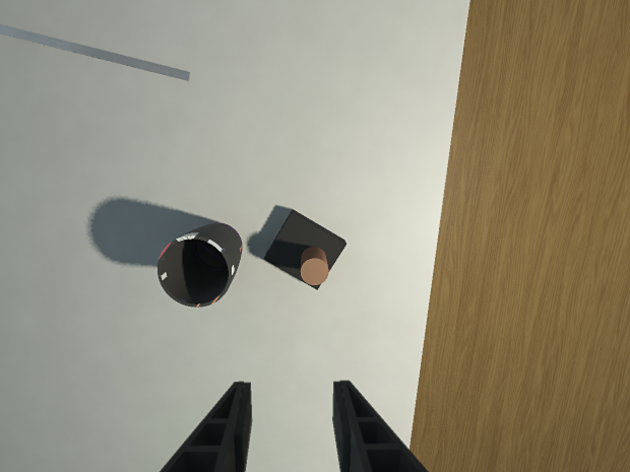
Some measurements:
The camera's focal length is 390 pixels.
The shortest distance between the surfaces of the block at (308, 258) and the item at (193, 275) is 28 millimetres.
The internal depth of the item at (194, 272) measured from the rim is 111 millimetres.
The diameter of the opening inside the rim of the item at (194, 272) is 69 millimetres.
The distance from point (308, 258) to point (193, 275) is 142 millimetres.
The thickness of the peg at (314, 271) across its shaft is 31 millimetres.
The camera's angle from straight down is 12 degrees.
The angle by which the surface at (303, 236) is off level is 0 degrees.
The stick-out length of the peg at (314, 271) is 54 millimetres.
